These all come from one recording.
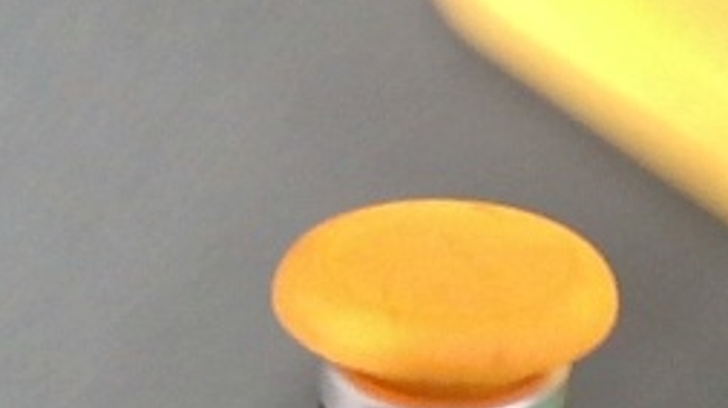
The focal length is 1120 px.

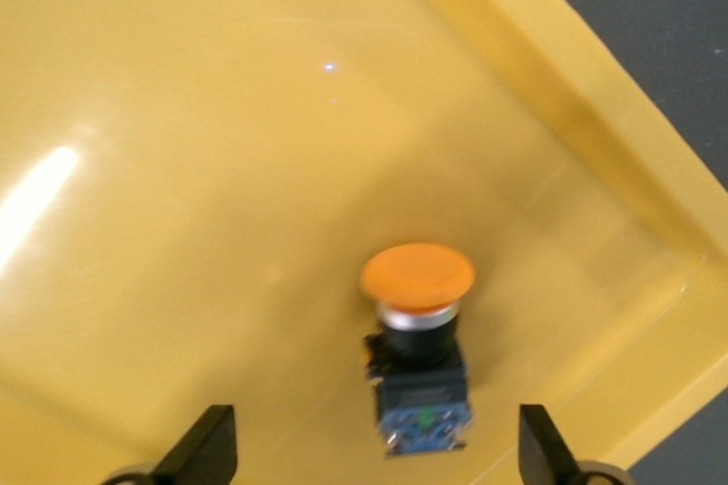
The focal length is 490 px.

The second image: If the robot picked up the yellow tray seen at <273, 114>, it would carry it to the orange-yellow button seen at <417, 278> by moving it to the right in the frame.
